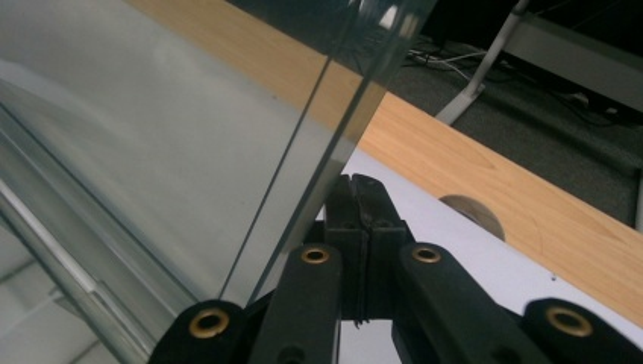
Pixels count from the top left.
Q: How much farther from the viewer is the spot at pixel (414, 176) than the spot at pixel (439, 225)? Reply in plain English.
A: The distance from the camera to the spot at pixel (414, 176) exceeds that to the spot at pixel (439, 225) by 0.049 metres.
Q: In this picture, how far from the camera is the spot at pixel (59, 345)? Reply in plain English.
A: The spot at pixel (59, 345) lies at roughly 0.108 metres from the camera.
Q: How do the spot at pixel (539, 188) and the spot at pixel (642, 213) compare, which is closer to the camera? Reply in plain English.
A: From the camera's viewpoint, the closer of the spot at pixel (539, 188) and the spot at pixel (642, 213) is the spot at pixel (539, 188).
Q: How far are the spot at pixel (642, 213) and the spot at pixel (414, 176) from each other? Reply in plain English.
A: The spot at pixel (414, 176) lies at a distance from the spot at pixel (642, 213) of about 1.380 metres.
